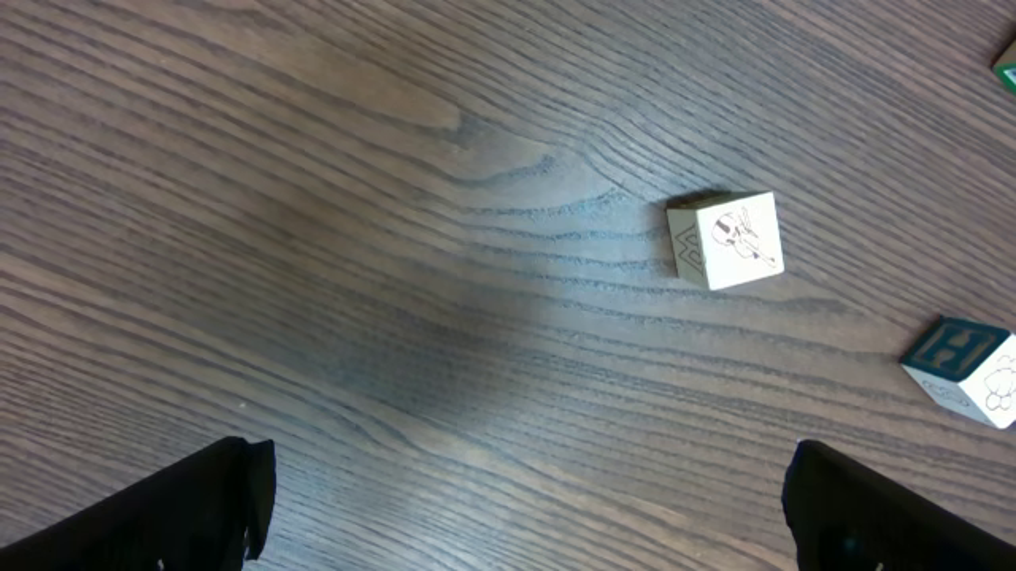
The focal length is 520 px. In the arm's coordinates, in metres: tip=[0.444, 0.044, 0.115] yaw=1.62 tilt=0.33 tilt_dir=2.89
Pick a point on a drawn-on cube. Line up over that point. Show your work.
Drawn-on cube: pixel (958, 362)
Going straight down, the gripper lands at: (477, 327)
Error right in the picture ~ 0.202 m
Error up in the picture ~ -0.012 m
Picture right, in the arm's axes = (cos(yaw), sin(yaw)) = (cos(1.62), sin(1.62)) = (-0.049, 0.999)
Picture up, in the arm's axes = (-sin(yaw), cos(yaw)) = (-0.999, -0.049)
Move = error right * picture right + error up * picture up = 0.202 * (-0.049, 0.999) + (-0.012) * (-0.999, -0.049) = (0.002, 0.202) m
New position = tip + move = (0.444, 0.044) + (0.002, 0.202) = (0.446, 0.246) m
Length of the move = sqrt(0.002**2 + 0.202**2) = 0.202 m
Already lined up (within 0.02 m)? 0.202 >= 0.02, so no
